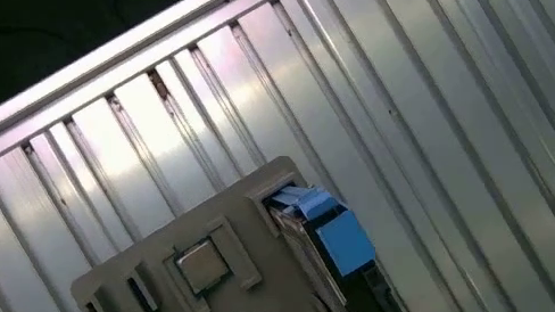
Starting at the camera, which would the arm touch after the shorter straight move, the disk or the small square silver processor chip at column 198, row 269?
the disk
Sweeping the gripper from the image's left edge toward its right edge, which object does it meet first, the disk or the small square silver processor chip at column 198, row 269?
the small square silver processor chip
If a torch held at the camera lights two identical objects, which ends up lit more strongly, the disk or the small square silver processor chip at column 198, row 269?
the disk
To set a cup at the far left of the pair in the image, next to which object should it go, the small square silver processor chip at column 198, row 269 or the disk?
the small square silver processor chip
